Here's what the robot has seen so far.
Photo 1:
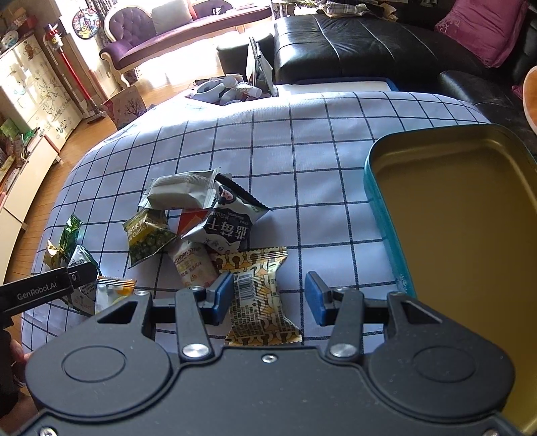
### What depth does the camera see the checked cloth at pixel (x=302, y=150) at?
approx. 23.8 centimetres

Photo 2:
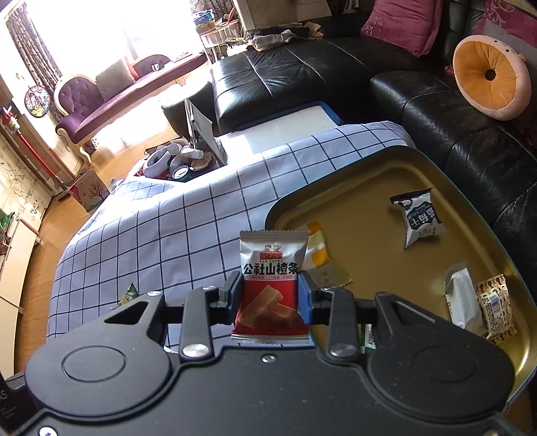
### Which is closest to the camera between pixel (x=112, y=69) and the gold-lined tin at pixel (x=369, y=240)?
the gold-lined tin at pixel (x=369, y=240)

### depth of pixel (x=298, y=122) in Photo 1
approx. 25.5 centimetres

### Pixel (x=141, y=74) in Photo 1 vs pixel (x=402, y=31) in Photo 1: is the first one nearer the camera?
no

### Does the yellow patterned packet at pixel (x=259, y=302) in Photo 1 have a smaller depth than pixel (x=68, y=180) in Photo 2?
yes

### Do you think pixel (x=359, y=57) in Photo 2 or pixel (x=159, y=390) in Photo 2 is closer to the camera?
pixel (x=159, y=390) in Photo 2

